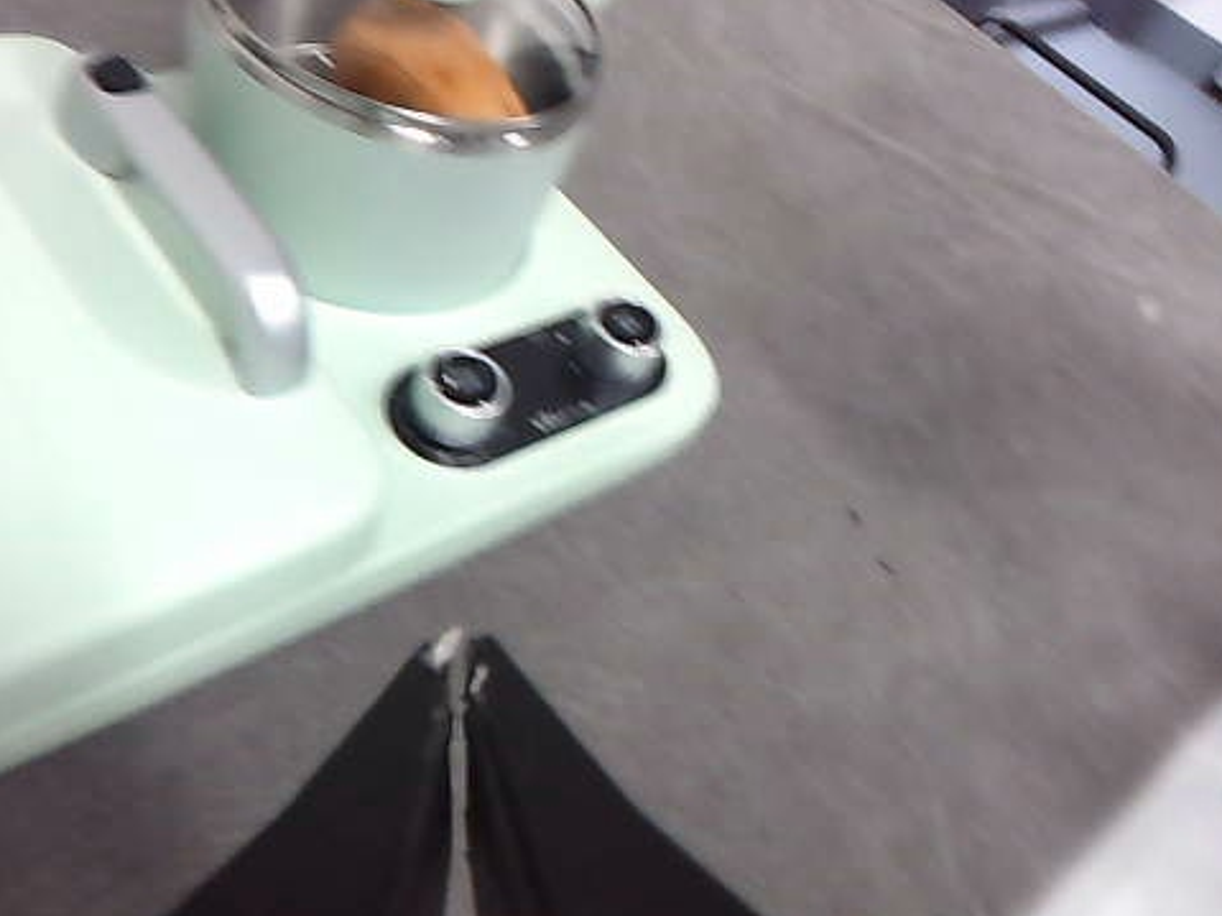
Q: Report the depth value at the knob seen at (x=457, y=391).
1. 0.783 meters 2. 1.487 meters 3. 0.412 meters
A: 3.
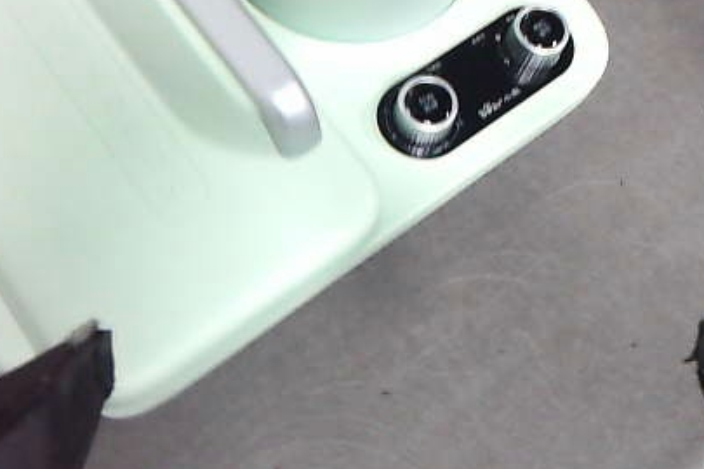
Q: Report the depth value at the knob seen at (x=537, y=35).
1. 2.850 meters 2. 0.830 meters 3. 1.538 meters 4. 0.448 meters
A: 4.
